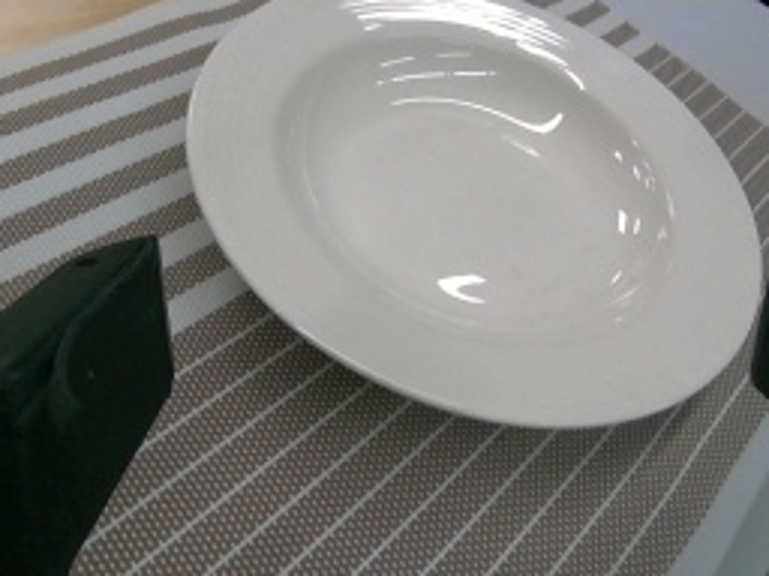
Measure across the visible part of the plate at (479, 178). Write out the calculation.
Physical span: about 20.2 cm
Edge pixels: (205, 68), (743, 336)
Span in the image = sqrt((743 - 205)^2 + (336 - 68)^2) = 601 px
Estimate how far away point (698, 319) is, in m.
0.217
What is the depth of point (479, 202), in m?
0.262
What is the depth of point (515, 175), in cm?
27.5
